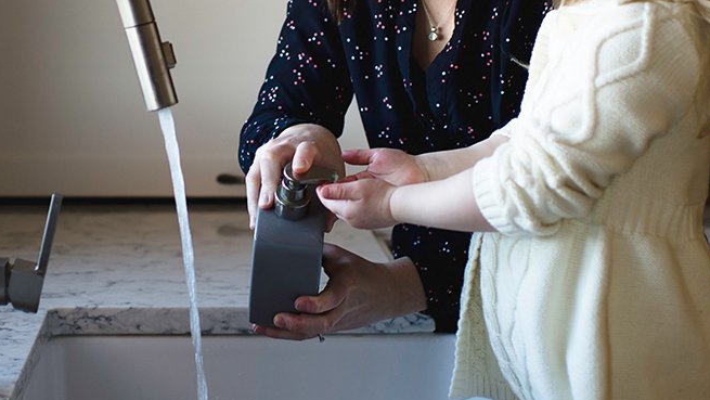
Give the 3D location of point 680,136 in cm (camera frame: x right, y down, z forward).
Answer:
(25, -5, 88)

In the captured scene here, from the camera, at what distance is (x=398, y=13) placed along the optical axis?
1239 millimetres

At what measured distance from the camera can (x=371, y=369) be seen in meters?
1.27

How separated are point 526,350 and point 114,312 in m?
0.48

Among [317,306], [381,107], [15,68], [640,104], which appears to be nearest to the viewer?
[640,104]

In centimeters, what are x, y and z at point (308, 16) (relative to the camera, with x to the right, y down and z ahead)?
(-5, -21, 131)

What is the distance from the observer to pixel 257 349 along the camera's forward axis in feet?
4.14

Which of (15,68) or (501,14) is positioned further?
(15,68)

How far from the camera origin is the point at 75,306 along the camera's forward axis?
1.21 metres

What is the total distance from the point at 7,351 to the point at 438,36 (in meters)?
0.55

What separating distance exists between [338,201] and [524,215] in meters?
0.18

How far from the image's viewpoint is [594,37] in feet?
2.78

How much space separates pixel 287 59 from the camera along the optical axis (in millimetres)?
1316

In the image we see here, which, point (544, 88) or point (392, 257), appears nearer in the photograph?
point (544, 88)

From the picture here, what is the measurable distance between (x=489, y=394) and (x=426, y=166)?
23 cm

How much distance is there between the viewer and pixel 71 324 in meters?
1.21

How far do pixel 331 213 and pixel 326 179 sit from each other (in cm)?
4

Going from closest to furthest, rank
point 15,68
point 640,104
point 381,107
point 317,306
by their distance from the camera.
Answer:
point 640,104 → point 317,306 → point 381,107 → point 15,68

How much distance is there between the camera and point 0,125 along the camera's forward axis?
5.90 ft

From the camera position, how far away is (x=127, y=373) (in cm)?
124

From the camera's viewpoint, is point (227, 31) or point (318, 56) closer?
point (318, 56)

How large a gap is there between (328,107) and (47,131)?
0.67 metres

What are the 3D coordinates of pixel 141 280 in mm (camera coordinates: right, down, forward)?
(-257, 97, 1361)
